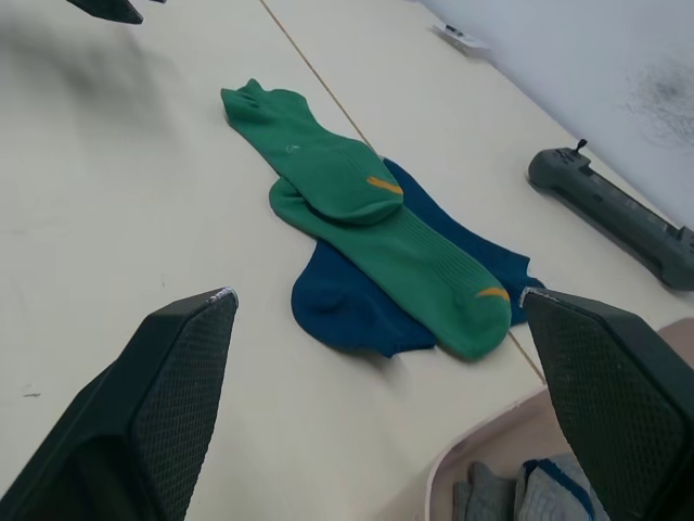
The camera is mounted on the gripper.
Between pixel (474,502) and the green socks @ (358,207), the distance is 20.8cm.
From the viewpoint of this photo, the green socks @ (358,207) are 33.1cm away.
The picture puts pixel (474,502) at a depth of 21.1cm.
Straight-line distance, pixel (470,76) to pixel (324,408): 63.9cm.
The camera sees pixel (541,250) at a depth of 42.1cm.
